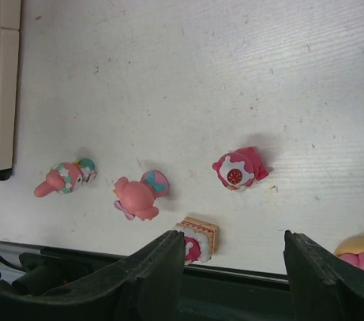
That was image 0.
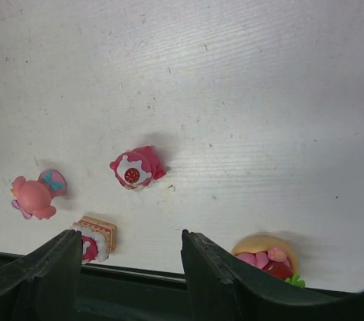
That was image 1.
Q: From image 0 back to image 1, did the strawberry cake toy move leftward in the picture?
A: yes
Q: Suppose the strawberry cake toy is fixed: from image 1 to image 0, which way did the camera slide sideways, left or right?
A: left
